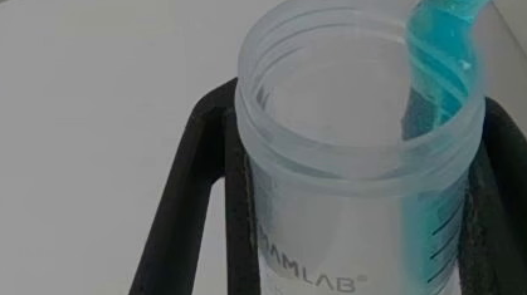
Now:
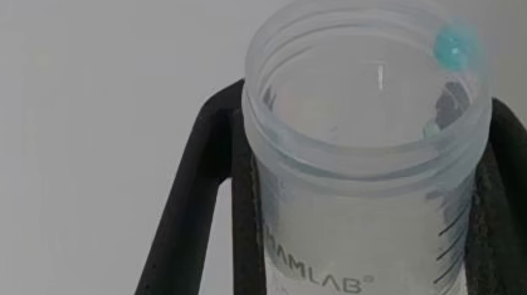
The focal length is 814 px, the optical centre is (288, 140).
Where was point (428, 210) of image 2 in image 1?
moved
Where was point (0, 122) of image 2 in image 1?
out of view
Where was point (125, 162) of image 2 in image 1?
out of view
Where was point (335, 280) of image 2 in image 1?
moved
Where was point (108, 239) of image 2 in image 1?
out of view
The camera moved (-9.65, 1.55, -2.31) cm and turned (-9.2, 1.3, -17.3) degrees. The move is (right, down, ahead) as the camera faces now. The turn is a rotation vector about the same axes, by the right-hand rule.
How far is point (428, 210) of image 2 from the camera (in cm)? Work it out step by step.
Same point in image 1: it moved, so can't triangulate
Depth ≈ 10.8 cm
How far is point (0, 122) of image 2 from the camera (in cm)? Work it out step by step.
Same point in image 1: out of view, so can't triangulate
Depth ≈ 35.0 cm
